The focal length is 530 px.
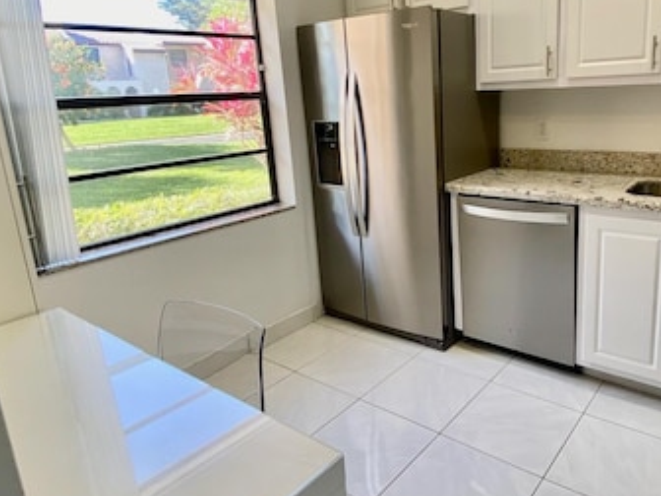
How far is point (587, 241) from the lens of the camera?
2.19 meters

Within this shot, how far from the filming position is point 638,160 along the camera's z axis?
2.46m

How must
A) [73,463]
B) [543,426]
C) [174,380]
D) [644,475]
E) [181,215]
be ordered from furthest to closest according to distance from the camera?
[181,215] > [543,426] > [644,475] > [174,380] > [73,463]

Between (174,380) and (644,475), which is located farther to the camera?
(644,475)

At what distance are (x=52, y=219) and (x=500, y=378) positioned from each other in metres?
2.08

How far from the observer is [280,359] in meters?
3.00

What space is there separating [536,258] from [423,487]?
1109 mm

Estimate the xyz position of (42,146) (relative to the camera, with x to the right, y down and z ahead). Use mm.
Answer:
(-1089, -407, 2253)

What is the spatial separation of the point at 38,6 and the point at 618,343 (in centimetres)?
273

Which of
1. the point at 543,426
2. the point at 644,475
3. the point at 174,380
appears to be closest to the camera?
the point at 174,380

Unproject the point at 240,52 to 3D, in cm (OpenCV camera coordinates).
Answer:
(-46, -106, 290)

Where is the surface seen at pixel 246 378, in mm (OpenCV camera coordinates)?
(-385, 640, 2806)

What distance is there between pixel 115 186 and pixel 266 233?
814mm

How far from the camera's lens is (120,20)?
2.49 metres

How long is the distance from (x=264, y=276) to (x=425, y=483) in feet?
4.93

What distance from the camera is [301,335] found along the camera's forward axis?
10.6ft

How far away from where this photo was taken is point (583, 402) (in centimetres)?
228

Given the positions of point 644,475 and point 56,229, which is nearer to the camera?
point 644,475

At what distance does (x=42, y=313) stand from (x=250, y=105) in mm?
1565

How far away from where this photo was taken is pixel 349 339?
3.13 m

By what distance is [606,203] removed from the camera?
2.07 metres

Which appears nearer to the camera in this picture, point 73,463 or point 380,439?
point 73,463

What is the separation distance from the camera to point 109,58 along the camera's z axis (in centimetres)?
246
